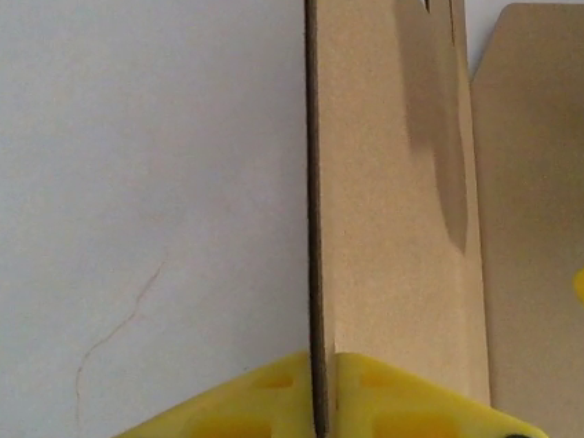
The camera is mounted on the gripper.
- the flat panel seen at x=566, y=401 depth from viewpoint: 273 mm
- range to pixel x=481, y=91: 306 mm
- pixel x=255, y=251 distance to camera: 297 mm
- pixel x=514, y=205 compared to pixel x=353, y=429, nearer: pixel x=353, y=429
